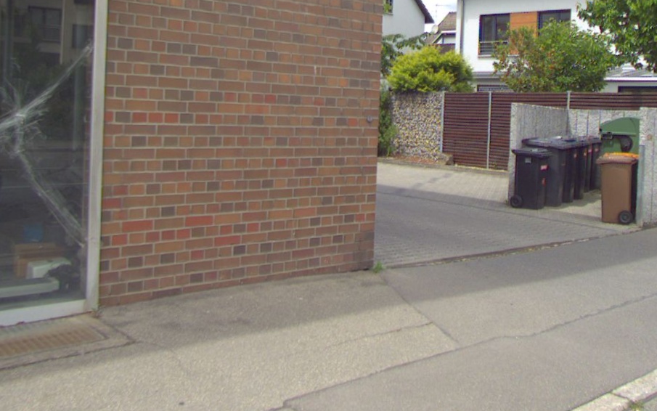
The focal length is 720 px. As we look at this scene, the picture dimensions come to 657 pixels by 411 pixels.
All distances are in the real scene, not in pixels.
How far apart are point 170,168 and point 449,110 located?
14.0 m

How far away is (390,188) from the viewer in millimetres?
13275

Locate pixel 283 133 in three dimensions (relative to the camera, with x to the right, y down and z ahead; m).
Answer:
(-0.37, -0.57, 5.86)

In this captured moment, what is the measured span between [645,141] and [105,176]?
25.7 feet

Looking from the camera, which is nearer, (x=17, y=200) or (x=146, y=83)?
(x=146, y=83)

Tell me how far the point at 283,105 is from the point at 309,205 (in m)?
0.86

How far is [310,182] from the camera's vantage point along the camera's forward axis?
6.09 meters

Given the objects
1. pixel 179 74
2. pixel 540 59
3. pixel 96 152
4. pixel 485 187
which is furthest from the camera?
pixel 540 59

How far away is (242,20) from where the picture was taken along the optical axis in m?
5.49

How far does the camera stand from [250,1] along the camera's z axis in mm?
5525

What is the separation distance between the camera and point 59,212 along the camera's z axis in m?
4.77

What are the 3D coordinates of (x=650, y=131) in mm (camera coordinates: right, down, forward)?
(4497, -1000, 10042)

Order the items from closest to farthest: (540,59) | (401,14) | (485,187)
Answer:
(485,187) → (540,59) → (401,14)

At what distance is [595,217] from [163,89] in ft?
23.8

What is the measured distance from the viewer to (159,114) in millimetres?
5155

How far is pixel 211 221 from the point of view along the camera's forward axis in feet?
18.2

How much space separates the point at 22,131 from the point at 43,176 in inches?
13.9

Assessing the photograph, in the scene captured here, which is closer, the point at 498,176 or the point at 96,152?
the point at 96,152

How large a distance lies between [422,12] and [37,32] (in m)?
36.1

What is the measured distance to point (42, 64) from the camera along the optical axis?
15.0 ft

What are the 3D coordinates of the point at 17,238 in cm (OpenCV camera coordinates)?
(-319, 31, 744)

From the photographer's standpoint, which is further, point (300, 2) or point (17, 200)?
point (17, 200)

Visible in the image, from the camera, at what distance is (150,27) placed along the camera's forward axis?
199 inches
